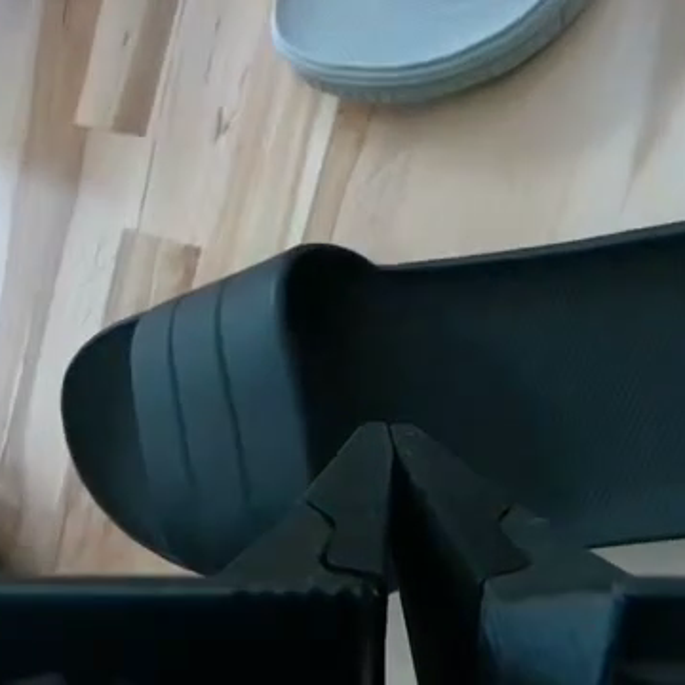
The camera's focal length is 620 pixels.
Q1. Looking at this photo, what's the depth of the light grey ribbed rubber slide? Reply in plain English.
A1. It's about 19.2 centimetres away.

Q2. Does pointing the jaws straight at the light grey ribbed rubber slide require an upward or a downward shift in the gripper camera image? Reply in plain English.
A2. It's up.

